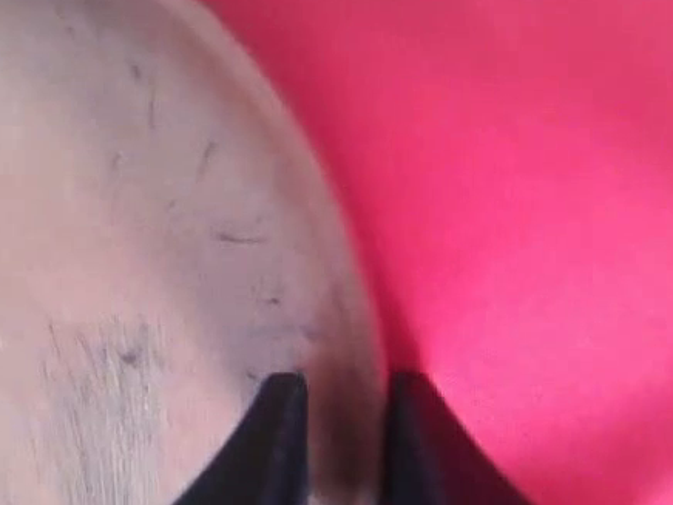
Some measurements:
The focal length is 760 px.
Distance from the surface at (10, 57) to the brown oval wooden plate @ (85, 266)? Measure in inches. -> ~1.5 inches
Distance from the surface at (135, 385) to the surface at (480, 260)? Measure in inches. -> ~2.6 inches
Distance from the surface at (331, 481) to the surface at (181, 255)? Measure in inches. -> ~1.7 inches
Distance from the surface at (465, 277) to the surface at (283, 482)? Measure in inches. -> ~1.5 inches
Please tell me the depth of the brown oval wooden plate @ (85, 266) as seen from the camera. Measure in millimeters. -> ~134 millimeters
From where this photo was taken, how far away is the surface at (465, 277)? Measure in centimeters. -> ~10.8 centimeters
